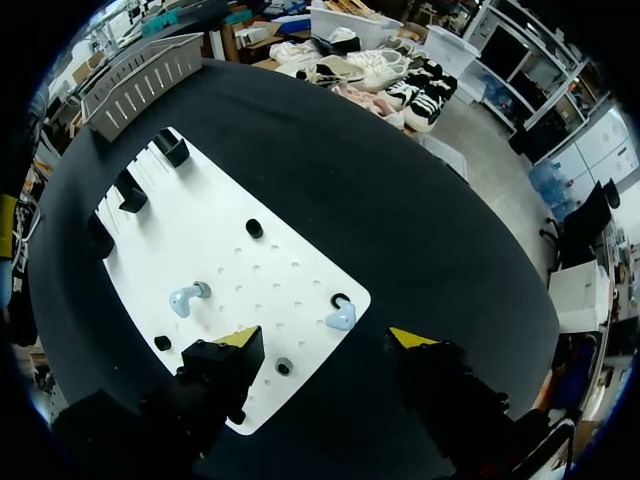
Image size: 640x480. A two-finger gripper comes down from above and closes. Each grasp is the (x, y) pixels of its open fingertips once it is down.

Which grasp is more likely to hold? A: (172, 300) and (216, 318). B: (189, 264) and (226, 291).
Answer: A

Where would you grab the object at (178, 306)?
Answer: [[184, 331], [210, 262]]

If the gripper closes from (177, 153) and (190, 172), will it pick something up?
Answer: Yes

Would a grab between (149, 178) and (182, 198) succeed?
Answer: No

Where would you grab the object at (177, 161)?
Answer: [[164, 180], [202, 143]]

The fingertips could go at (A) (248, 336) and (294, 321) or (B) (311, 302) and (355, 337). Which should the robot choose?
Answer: B

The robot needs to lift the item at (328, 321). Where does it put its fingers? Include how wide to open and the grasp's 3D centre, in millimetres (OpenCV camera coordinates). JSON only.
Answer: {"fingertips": [[290, 308], [377, 321]], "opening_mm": 60, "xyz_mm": [7, 43, 136]}

